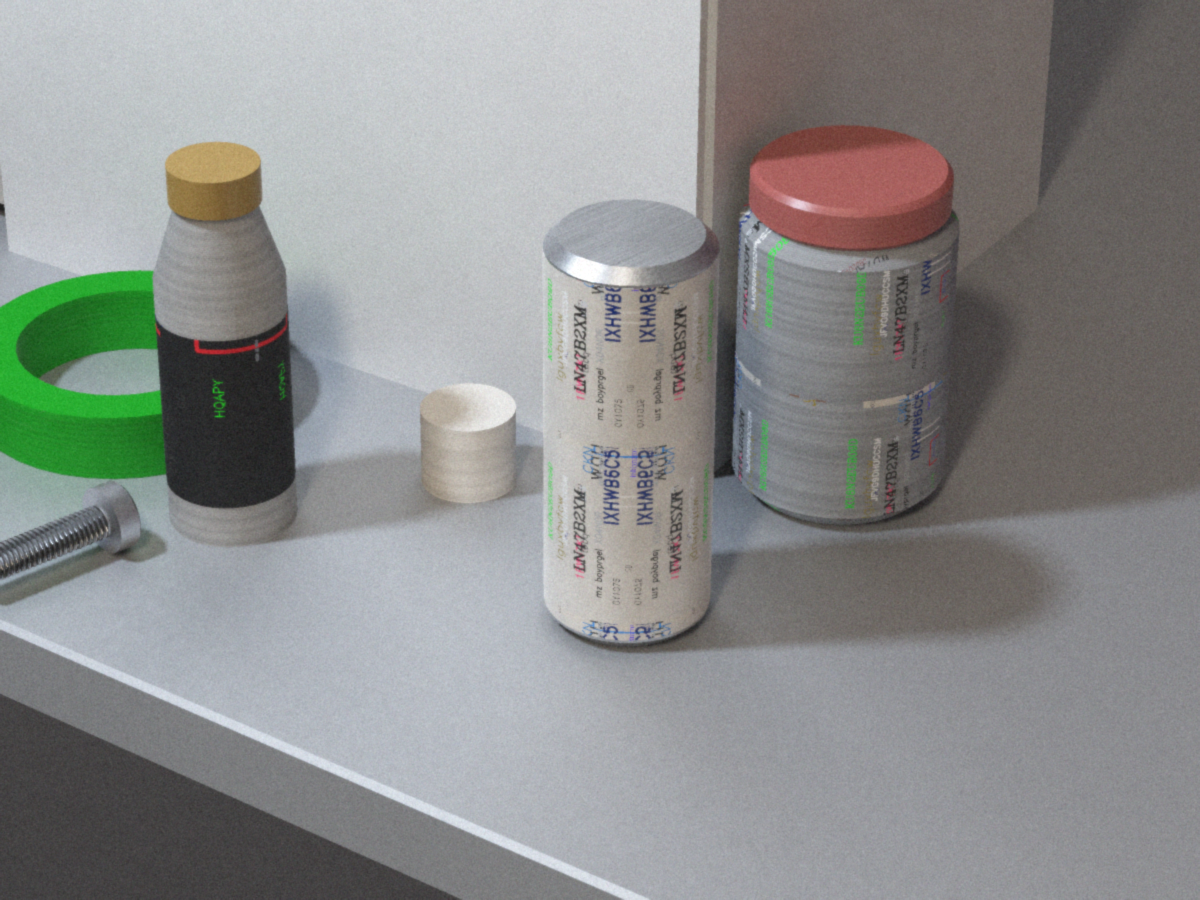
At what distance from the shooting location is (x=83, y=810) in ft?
7.804

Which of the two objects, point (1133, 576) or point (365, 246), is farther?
point (365, 246)

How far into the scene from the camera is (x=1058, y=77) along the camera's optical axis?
142.9 centimetres

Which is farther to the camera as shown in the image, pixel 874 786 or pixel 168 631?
pixel 168 631

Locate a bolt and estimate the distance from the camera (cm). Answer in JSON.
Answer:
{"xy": [76, 530], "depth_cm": 108.6}

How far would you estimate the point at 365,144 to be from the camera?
3.799ft

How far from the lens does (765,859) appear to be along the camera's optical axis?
0.962 metres

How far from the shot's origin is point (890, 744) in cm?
101.0

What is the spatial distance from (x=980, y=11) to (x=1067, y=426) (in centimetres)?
16.1

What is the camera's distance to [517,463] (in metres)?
1.151

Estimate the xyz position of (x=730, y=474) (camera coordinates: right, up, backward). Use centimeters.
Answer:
(4.5, -0.8, -114.6)

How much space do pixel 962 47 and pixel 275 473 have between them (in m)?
0.308

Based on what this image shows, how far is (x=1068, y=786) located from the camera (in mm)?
993

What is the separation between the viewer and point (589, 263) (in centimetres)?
99.0

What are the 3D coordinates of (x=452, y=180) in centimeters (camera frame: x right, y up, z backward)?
(-5.0, 9.2, -114.3)

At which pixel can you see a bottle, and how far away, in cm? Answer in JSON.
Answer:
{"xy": [223, 353], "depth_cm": 106.7}

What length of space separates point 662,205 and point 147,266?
0.957 ft

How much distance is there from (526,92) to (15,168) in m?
0.250

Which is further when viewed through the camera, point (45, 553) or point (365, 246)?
point (365, 246)
